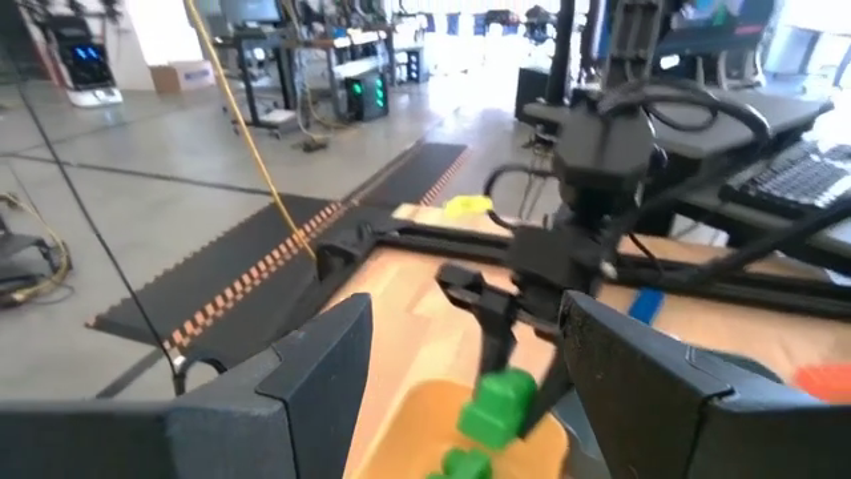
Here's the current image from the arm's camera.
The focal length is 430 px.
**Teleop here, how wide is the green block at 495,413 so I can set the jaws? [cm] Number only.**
3.7

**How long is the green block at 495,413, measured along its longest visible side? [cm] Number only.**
5.5

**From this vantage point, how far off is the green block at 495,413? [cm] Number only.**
28.2

